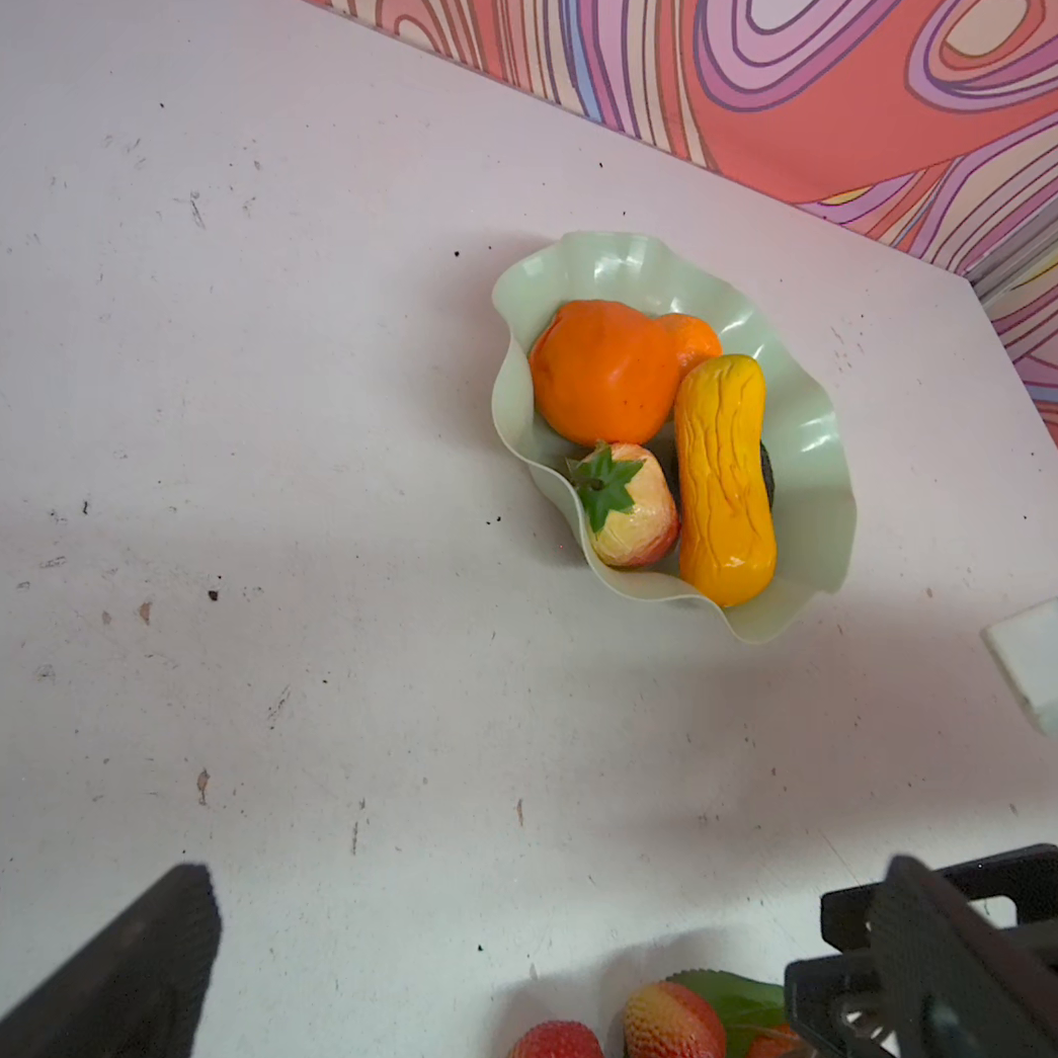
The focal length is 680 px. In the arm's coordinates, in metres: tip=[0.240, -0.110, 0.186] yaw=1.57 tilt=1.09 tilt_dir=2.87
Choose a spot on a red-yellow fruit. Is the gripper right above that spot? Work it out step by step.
Red-yellow fruit: at (675, 1033)
Going straight down, the gripper lands at: (285, 949)
Gap right in the picture ≈ 0.132 m
Gap up in the picture ≈ -0.024 m
Picture right, in the arm's axes = (cos(yaw), sin(yaw)) = (cos(1.57), sin(1.57)) = (0.001, 1.000)
Picture up, in the arm's axes = (-sin(yaw), cos(yaw)) = (-1.000, 0.001)
Move = gap right × picture right + gap up × picture up = 0.132 × (0.001, 1.000) + (-0.024) × (-1.000, 0.001) = (0.024, 0.132) m
New position = tip + move = (0.240, -0.110) + (0.024, 0.132) = (0.264, 0.022) m
Length of the move = √(0.024² + 0.132²) = 0.134 m
Lined up (within 0.02 m)? 0.134 ≥ 0.02, so no
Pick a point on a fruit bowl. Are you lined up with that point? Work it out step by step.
Fruit bowl: at (628, 269)
Going straight down, the gripper lands at: (285, 949)
Gap right in the picture ≈ 0.120 m
Gap up in the picture ≈ 0.310 m
Picture right, in the arm's axes = (cos(yaw), sin(yaw)) = (cos(1.57), sin(1.57)) = (0.001, 1.000)
Picture up, in the arm's axes = (-sin(yaw), cos(yaw)) = (-1.000, 0.001)
Move = gap right × picture right + gap up × picture up = 0.120 × (0.001, 1.000) + 0.310 × (-1.000, 0.001) = (-0.310, 0.120) m
New position = tip + move = (0.240, -0.110) + (-0.310, 0.120) = (-0.070, 0.010) m
Length of the move = √((-0.310)² + 0.120²) = 0.332 m
Lined up (within 0.02 m)? 0.332 ≥ 0.02, so no
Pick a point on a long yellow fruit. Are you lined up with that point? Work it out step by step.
Long yellow fruit: at (723, 392)
Going straight down, the gripper lands at: (285, 949)
Gap right in the picture ≈ 0.152 m
Gap up in the picture ≈ 0.219 m
Picture right, in the arm's axes = (cos(yaw), sin(yaw)) = (cos(1.57), sin(1.57)) = (0.001, 1.000)
Picture up, in the arm's axes = (-sin(yaw), cos(yaw)) = (-1.000, 0.001)
Move = gap right × picture right + gap up × picture up = 0.152 × (0.001, 1.000) + 0.219 × (-1.000, 0.001) = (-0.219, 0.152) m
New position = tip + move = (0.240, -0.110) + (-0.219, 0.152) = (0.021, 0.042) m
Length of the move = √((-0.219)² + 0.152²) = 0.267 m
Lined up (within 0.02 m)? 0.267 ≥ 0.02, so no
